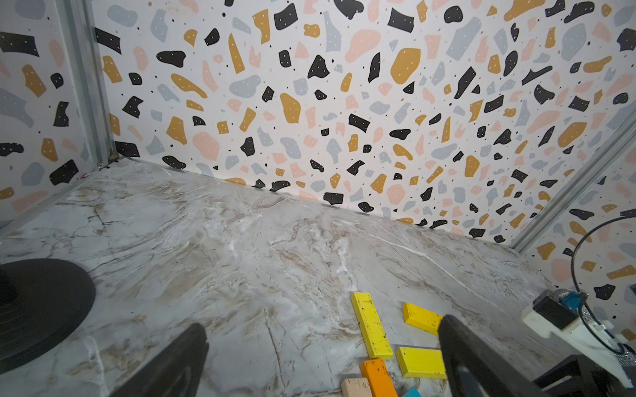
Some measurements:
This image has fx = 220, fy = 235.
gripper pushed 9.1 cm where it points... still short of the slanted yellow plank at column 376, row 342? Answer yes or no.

Yes

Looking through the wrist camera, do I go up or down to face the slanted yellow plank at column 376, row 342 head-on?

Down

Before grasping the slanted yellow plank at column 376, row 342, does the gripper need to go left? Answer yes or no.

No

